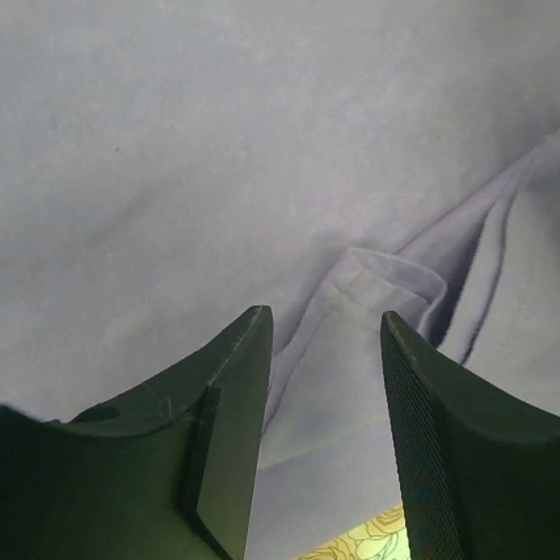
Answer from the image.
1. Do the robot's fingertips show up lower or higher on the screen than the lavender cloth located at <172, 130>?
Lower
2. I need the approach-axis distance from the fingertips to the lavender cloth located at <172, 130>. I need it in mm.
59 millimetres
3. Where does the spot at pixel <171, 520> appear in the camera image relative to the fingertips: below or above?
Below
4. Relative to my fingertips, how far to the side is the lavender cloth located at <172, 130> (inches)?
Left by 2.0 inches
